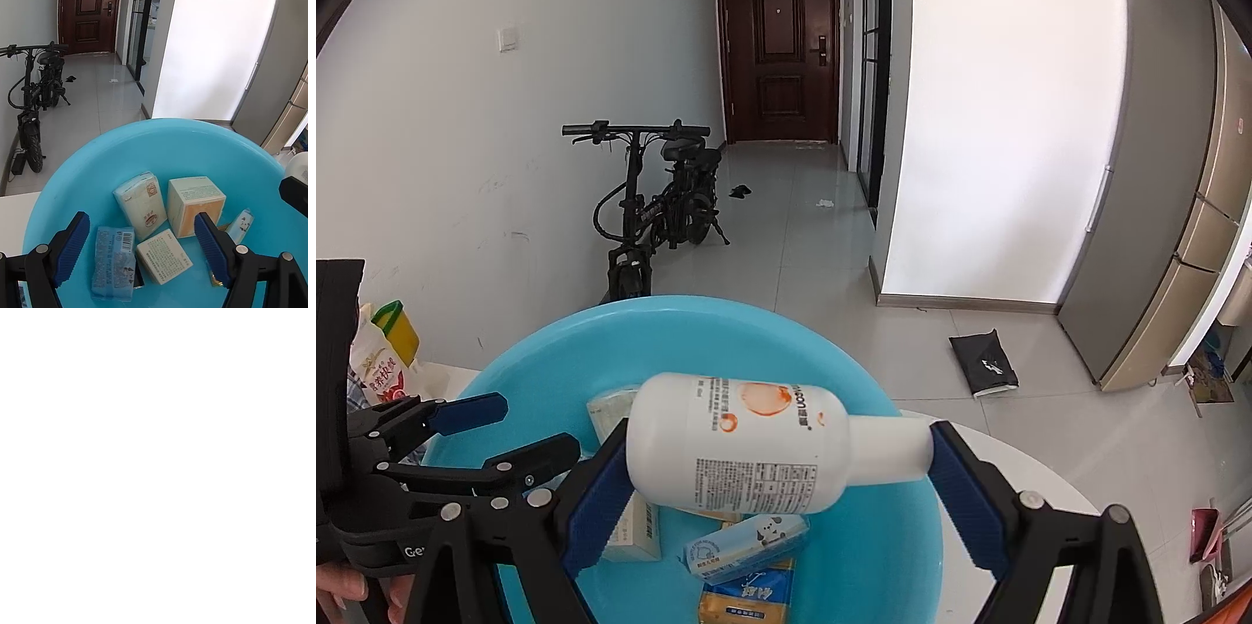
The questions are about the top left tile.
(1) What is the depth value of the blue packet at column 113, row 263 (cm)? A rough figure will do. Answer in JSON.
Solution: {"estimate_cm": 14}
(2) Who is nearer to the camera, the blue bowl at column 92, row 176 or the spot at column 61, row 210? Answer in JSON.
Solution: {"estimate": "spot at column 61, row 210"}
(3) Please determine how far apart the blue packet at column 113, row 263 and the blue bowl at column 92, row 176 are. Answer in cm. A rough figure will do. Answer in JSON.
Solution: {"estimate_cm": 9}
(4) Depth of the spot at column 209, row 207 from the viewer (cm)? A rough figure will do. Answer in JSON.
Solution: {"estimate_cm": 19}
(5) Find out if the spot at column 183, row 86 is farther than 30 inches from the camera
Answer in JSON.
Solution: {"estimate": true}
